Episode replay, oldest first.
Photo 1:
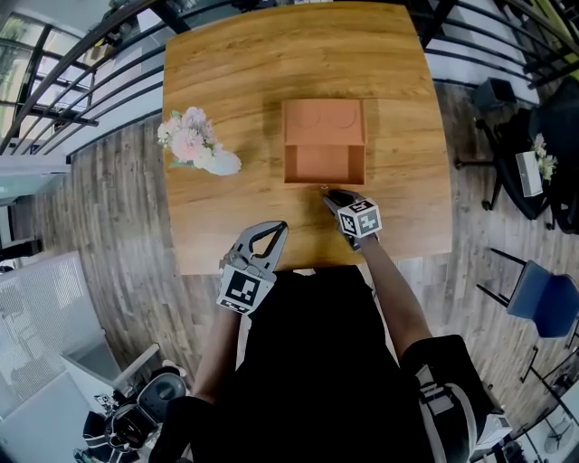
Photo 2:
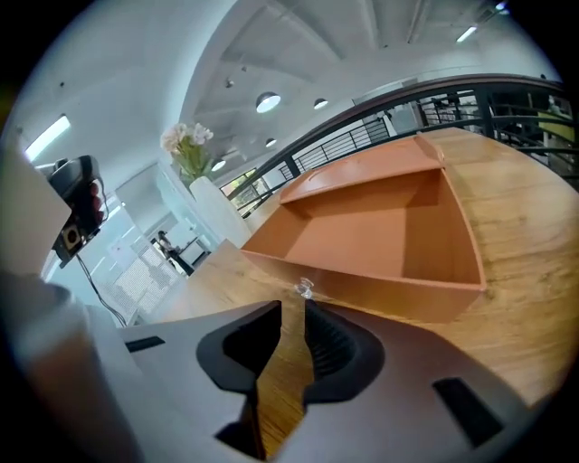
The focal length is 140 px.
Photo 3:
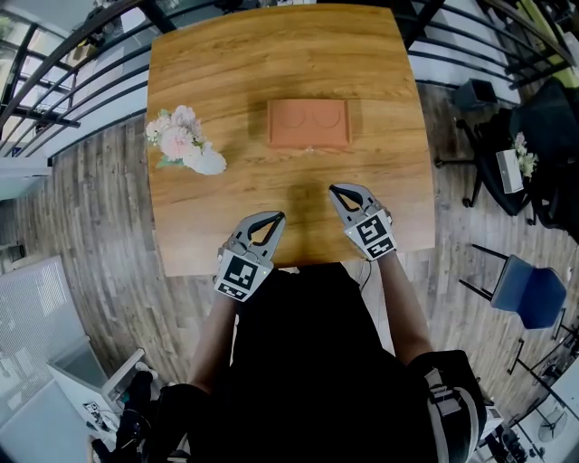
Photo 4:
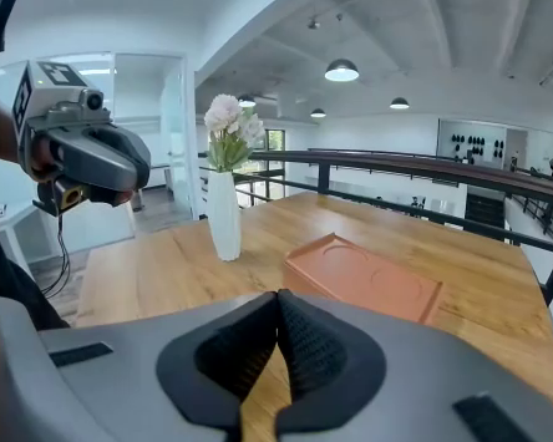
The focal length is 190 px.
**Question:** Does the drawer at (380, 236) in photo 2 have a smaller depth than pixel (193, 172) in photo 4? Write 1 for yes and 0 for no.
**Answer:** 1

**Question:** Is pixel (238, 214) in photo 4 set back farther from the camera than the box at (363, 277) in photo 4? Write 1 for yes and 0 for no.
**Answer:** 1

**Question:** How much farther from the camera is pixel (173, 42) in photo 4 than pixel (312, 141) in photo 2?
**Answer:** 107 cm

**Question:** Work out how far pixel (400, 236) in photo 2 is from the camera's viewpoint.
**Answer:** 14 cm

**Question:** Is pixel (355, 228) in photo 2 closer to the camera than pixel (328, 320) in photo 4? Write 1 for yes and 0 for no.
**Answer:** 0

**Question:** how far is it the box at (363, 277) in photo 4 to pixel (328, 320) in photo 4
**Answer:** 28 cm

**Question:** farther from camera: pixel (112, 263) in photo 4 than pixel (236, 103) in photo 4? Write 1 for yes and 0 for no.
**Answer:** 1

